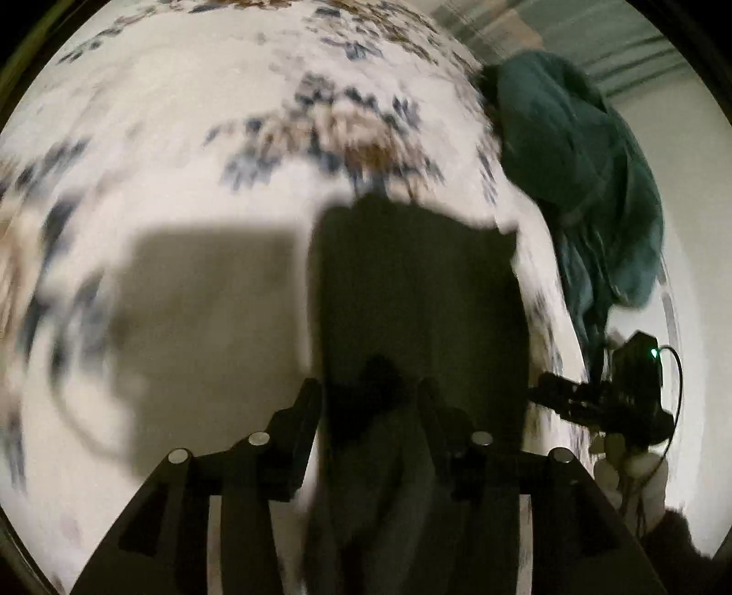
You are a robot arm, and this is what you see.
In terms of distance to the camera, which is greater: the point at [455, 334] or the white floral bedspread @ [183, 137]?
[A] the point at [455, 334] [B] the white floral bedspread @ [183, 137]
A
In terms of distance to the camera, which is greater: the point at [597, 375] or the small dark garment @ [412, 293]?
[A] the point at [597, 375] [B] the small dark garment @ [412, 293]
A
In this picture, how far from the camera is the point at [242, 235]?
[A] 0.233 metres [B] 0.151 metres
B
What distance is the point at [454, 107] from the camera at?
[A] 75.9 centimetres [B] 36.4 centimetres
B
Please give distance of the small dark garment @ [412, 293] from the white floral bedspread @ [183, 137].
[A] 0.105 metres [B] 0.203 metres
B
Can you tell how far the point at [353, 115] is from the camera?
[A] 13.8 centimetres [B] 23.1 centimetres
B
